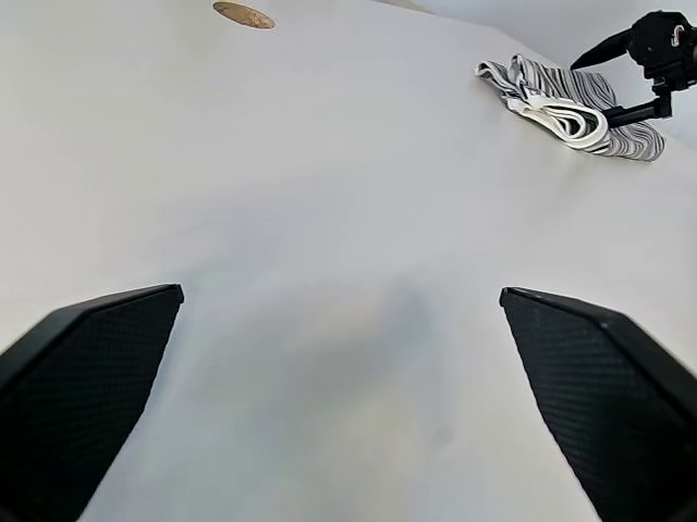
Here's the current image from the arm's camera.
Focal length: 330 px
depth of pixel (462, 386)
~141 millimetres
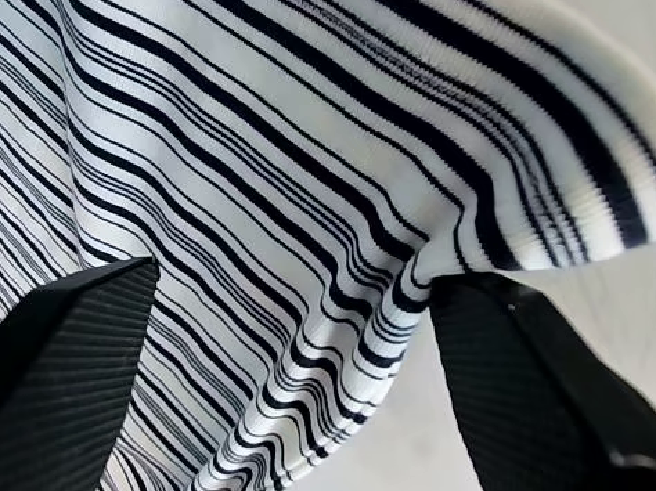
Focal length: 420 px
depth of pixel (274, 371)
~132 millimetres
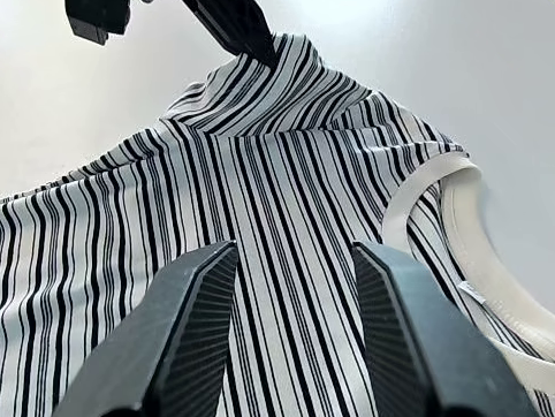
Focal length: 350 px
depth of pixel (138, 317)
~67 millimetres
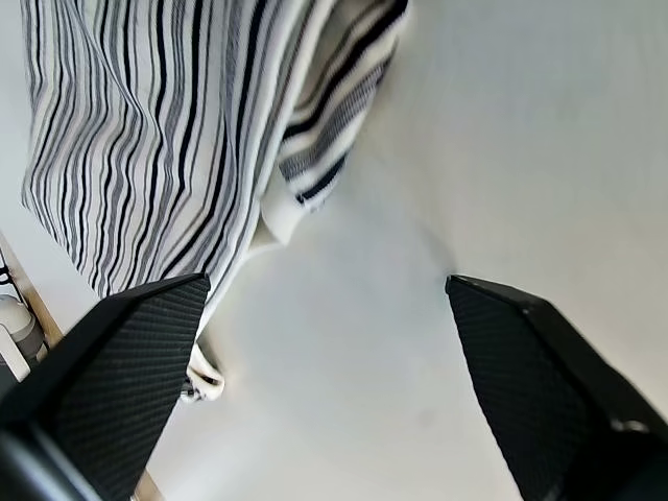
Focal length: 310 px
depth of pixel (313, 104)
~93 millimetres
